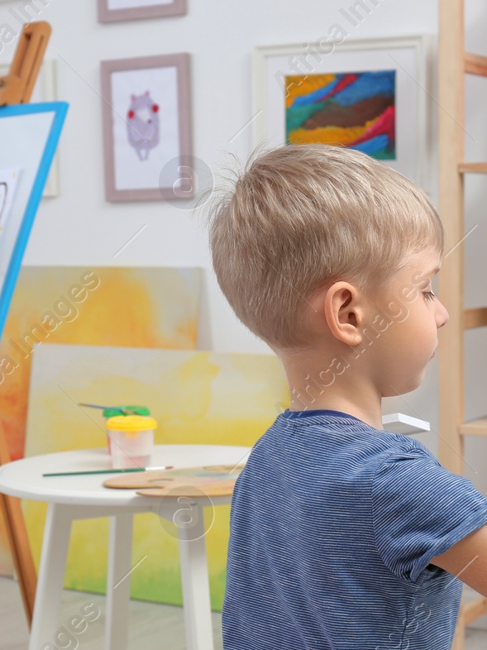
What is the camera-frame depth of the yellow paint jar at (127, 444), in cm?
206.8
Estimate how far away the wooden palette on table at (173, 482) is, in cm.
183.1
